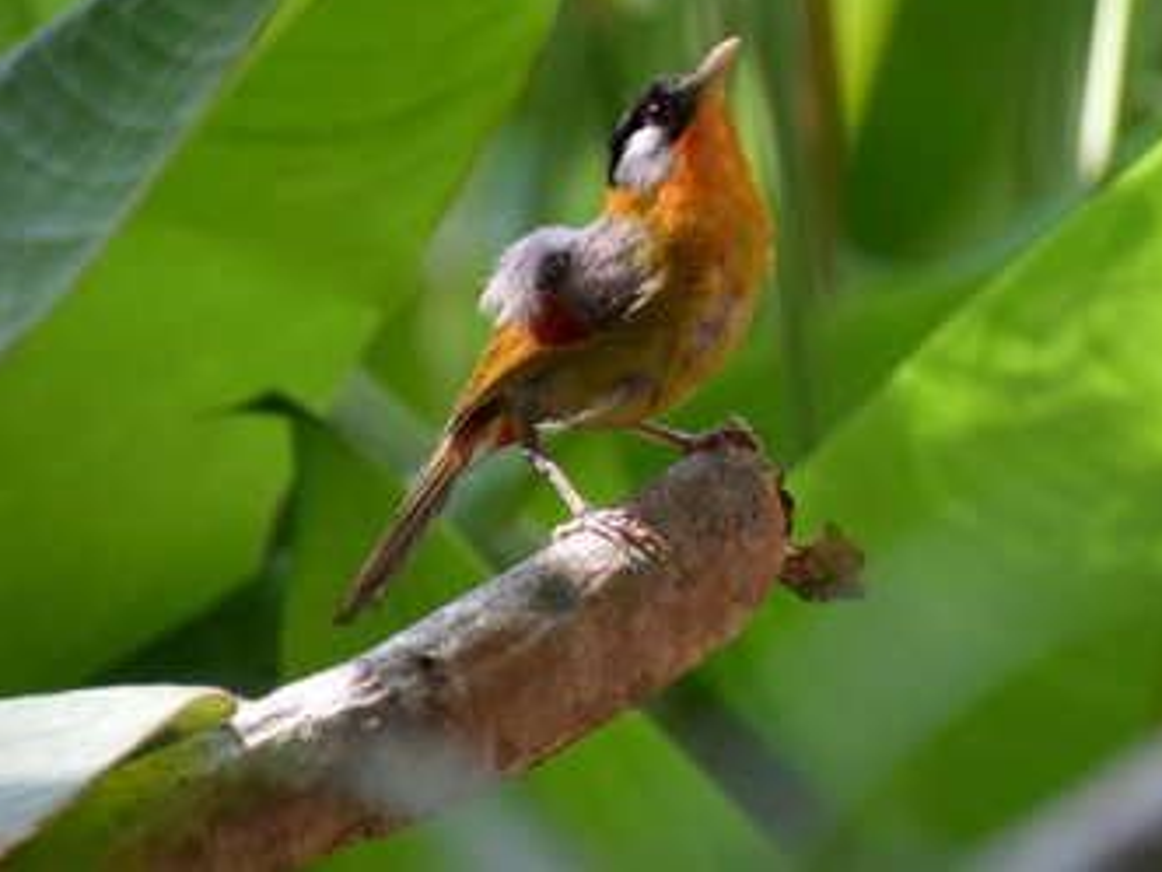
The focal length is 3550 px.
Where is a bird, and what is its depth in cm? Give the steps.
Pixel: (607, 313)
Opposite edges: (348, 621), (740, 40)
Size in pixels = √((740 − 348)² + (621 − 40)²) = 701 px
True size ≈ 15.7 cm
Distance = focal length × true size / size in pixels = 3550 × 15.7 / 701 = 79.5 cm
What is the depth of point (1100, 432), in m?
0.753
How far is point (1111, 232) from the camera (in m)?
0.738
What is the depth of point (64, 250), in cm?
79.6
